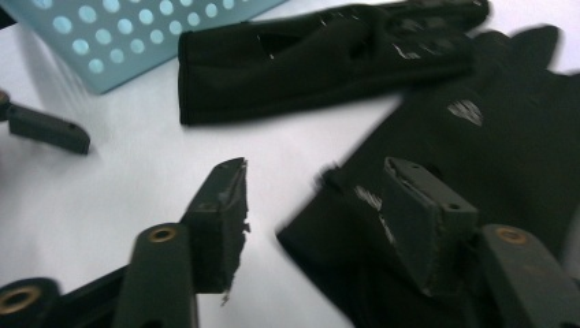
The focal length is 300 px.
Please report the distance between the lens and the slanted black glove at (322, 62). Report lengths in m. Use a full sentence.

The depth of the slanted black glove at (322, 62) is 0.181 metres.

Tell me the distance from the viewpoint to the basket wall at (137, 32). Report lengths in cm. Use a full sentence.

The camera sees the basket wall at (137, 32) at a depth of 19.7 centimetres.

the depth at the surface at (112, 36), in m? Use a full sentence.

Measured from the camera, the surface at (112, 36) is 0.190 metres away.

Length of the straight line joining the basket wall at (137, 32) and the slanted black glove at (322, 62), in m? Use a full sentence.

The vector from the basket wall at (137, 32) to the slanted black glove at (322, 62) has a length of 0.125 metres.

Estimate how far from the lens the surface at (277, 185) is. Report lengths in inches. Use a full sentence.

The distance between the lens and the surface at (277, 185) is 6.4 inches.

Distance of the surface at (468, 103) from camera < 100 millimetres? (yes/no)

No.

